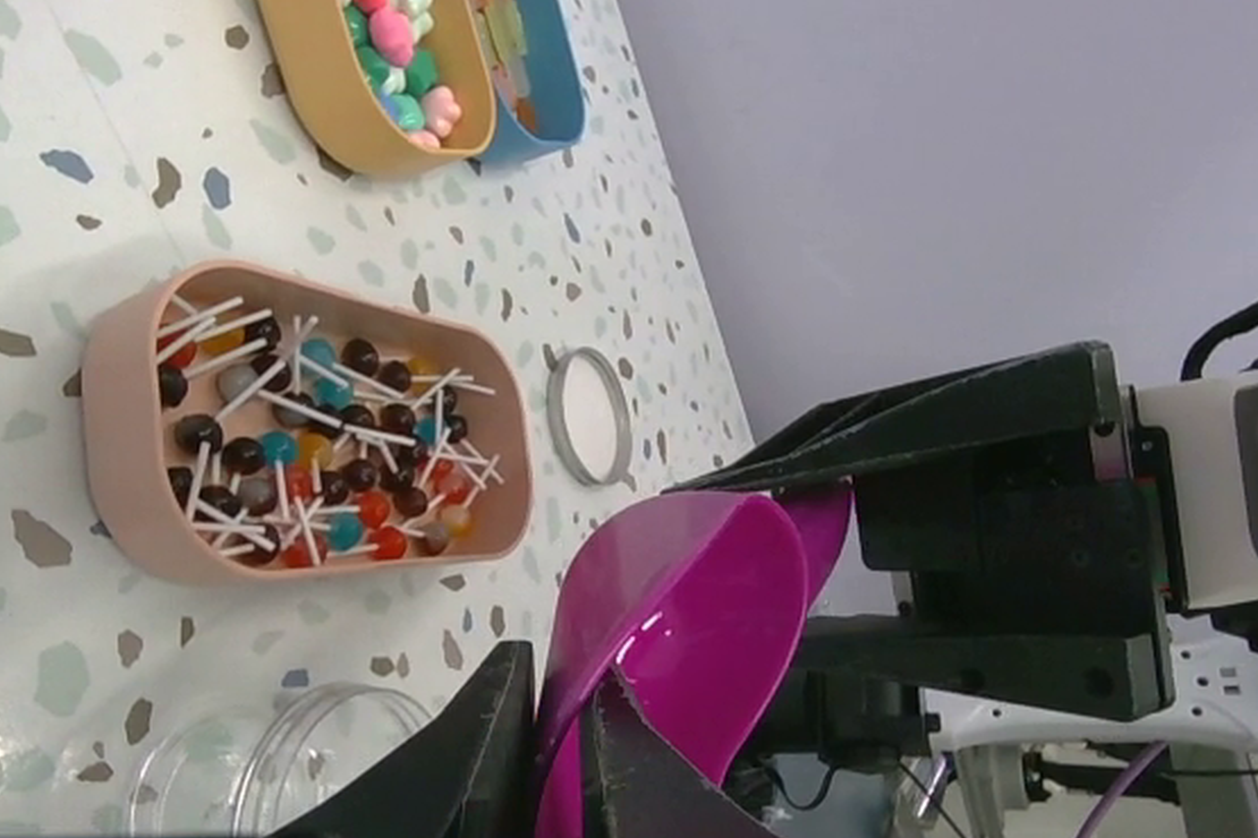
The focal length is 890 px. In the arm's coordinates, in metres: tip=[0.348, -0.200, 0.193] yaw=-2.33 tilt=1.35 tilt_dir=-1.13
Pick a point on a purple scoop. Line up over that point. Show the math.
Purple scoop: at (728, 562)
Spot straight below the gripper: (1, 706)
Error right in the picture ≈ 0.050 m
Error up in the picture ≈ 0.026 m
Picture right, in the arm's axes = (cos(yaw), sin(yaw)) = (cos(-2.33), sin(-2.33)) = (-0.688, -0.725)
Picture up, in the arm's axes = (-sin(yaw), cos(yaw)) = (0.725, -0.688)
Move = error right × picture right + error up × picture up = 0.050 × (-0.688, -0.725) + 0.026 × (0.725, -0.688) = (-0.016, -0.054) m
Target = tip + move = (0.348, -0.200) + (-0.016, -0.054) = (0.332, -0.254) m
Length of the move = √((-0.016)² + (-0.054)²) = 0.056 m
Already lined up (within 0.02 m)? 0.056 ≥ 0.02, so no
